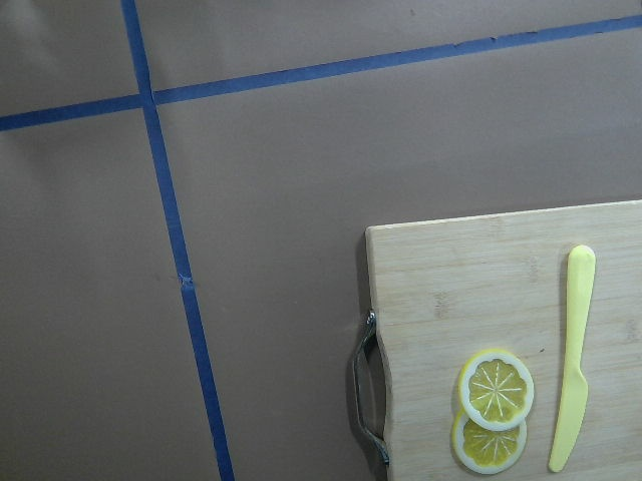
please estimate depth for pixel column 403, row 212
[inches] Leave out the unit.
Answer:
14
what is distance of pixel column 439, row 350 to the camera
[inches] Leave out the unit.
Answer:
14
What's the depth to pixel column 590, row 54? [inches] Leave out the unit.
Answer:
15
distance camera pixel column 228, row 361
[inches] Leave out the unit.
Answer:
14
